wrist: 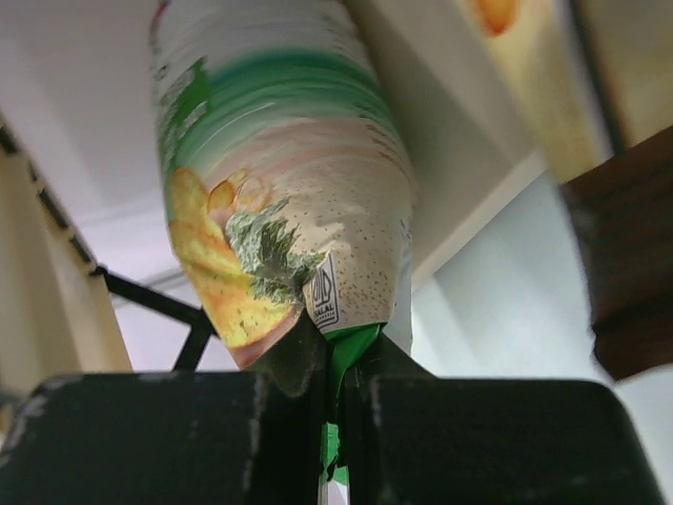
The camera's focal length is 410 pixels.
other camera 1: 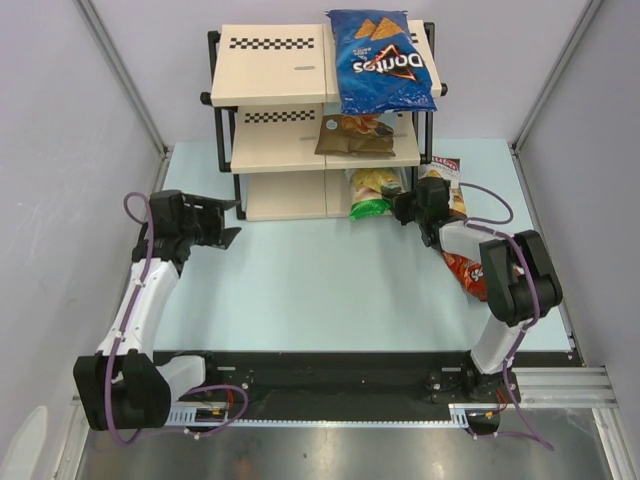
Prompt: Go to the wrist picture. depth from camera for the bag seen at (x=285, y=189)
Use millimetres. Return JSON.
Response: {"estimate_mm": 127}

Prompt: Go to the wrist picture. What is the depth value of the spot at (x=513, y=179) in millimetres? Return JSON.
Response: {"estimate_mm": 155}

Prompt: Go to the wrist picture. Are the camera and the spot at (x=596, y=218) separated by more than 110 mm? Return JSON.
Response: {"estimate": false}

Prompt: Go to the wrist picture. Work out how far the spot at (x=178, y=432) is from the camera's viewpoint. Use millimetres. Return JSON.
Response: {"estimate_mm": 31}

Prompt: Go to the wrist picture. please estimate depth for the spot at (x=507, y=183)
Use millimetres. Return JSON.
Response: {"estimate_mm": 158}

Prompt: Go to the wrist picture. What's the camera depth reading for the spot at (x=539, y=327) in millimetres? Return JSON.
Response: {"estimate_mm": 201}

